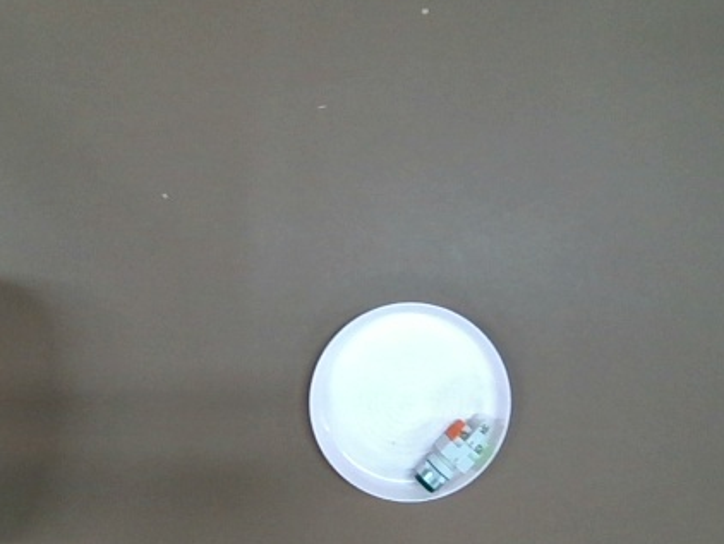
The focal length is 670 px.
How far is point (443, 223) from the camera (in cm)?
61.6
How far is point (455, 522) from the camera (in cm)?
63.1
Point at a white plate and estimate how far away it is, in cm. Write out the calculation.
Pixel: (409, 368)
Edge pixels: (309, 403), (510, 403)
Size in pixels = 510 - 309 = 201 px
Actual size ≈ 18.5 cm
Depth = focal length · actual size / size in pixels = 670 · 18.5 / 201 = 61.7 cm
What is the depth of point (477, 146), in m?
0.612
